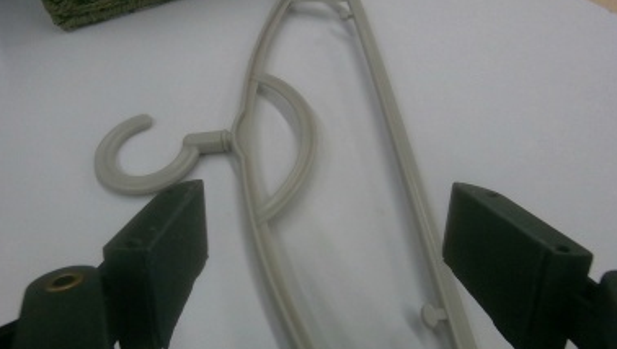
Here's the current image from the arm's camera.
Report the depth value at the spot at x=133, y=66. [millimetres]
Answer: Approximately 264 mm.
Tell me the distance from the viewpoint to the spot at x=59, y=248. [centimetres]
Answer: Estimated at 17.8 cm.
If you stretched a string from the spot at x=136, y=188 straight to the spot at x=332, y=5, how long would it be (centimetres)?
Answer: Best guess: 23.5 cm.
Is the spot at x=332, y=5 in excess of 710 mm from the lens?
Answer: no
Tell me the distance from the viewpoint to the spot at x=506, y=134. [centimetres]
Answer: Depth: 23.8 cm.
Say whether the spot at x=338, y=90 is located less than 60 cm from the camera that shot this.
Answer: yes
